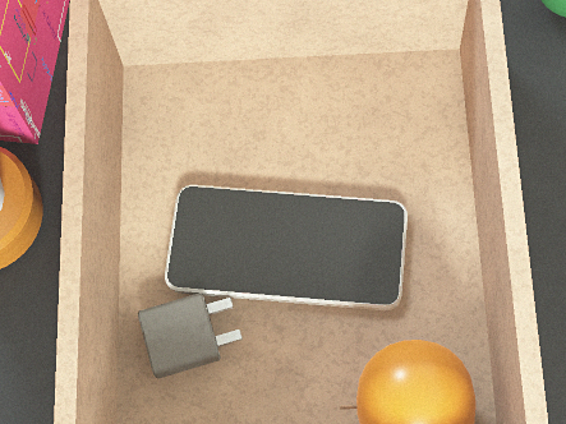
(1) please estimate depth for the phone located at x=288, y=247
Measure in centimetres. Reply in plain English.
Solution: 77.8 centimeters or so.
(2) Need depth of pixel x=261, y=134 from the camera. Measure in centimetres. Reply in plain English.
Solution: It's 81.7 centimeters away.
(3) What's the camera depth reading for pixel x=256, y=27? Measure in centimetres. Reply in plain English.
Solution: Depth: 79.6 centimeters.
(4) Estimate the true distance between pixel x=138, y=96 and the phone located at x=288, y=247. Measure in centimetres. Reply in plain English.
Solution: ~15.6 centimeters
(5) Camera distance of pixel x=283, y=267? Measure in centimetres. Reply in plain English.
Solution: The depth is 77.3 centimeters.
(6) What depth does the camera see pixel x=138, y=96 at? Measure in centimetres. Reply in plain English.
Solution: I'd say 83.2 centimeters.
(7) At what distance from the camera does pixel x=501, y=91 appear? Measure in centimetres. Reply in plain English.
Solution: Approximately 69.0 centimeters.
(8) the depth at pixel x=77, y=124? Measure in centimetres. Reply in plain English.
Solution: The camera is 69.7 centimeters from pixel x=77, y=124.
